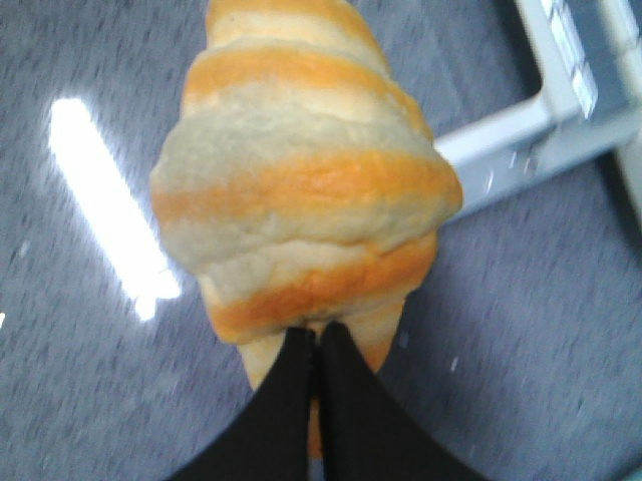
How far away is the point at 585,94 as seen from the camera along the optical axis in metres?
0.22

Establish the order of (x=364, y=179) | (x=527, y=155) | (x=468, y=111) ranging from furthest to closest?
(x=468, y=111)
(x=527, y=155)
(x=364, y=179)

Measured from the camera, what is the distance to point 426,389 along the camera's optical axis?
26.4cm

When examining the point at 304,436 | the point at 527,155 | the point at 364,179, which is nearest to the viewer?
the point at 304,436

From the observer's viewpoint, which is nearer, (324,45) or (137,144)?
(324,45)

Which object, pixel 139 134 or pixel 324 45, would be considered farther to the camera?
pixel 139 134

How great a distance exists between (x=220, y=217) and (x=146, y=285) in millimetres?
132

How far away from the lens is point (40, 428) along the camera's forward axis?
0.741 ft

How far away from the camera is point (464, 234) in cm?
27.0

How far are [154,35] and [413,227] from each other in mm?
172

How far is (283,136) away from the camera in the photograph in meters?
0.12

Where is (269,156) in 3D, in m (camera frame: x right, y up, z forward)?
(-0.011, 0.017, 0.116)

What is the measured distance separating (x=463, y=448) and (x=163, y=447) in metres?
0.16

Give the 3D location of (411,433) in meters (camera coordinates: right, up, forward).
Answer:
(0.013, -0.029, 0.070)

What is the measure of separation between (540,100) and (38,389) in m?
0.26

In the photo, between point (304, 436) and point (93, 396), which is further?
point (93, 396)

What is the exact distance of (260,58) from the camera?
0.404 ft

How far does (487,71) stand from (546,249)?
4.08 inches

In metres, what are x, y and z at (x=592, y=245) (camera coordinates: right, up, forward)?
(0.156, -0.009, 0.283)

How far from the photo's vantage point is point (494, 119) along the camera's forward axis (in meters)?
0.22

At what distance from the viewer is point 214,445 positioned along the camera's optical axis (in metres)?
0.07

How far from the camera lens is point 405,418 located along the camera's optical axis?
0.244ft

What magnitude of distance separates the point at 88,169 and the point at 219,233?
0.459ft
